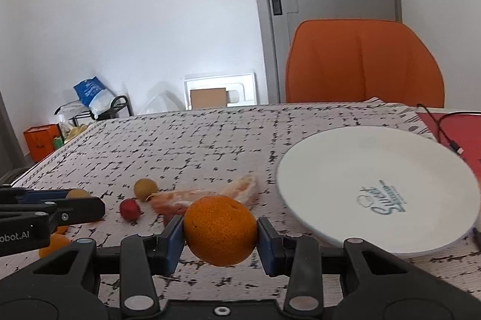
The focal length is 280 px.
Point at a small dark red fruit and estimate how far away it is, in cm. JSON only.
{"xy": [129, 208], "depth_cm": 27.8}
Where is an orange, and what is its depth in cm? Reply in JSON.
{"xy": [221, 231], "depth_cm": 11.9}
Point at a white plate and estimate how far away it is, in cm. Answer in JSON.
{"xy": [393, 189], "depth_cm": 25.1}
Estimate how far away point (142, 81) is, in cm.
188.7
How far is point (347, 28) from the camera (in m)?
0.691
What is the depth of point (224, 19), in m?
1.567
